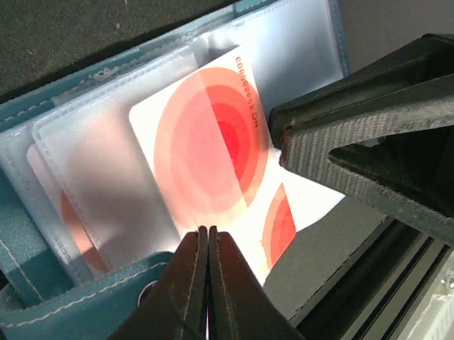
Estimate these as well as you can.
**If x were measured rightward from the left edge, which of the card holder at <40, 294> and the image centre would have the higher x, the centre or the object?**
the centre

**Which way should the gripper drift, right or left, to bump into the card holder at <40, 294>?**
left

